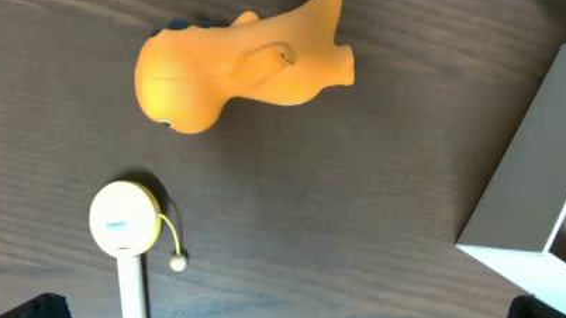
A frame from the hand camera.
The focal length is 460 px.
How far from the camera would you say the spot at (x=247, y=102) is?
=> approx. 33.5 centimeters
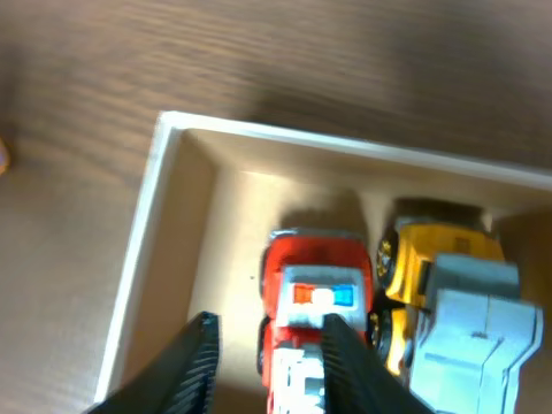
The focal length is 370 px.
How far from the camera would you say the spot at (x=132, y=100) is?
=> approx. 26.0 centimeters
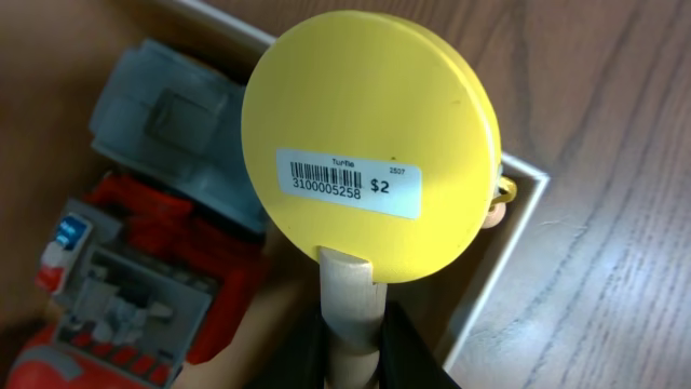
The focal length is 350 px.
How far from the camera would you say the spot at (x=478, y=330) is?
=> approx. 18.7 centimeters
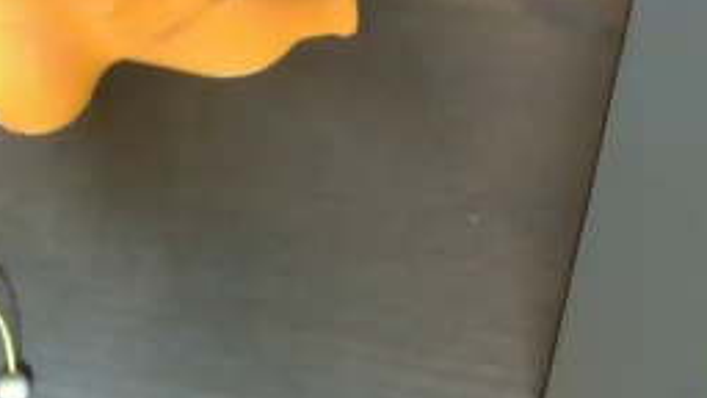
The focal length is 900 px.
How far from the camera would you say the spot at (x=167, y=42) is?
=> approx. 27.3 centimeters
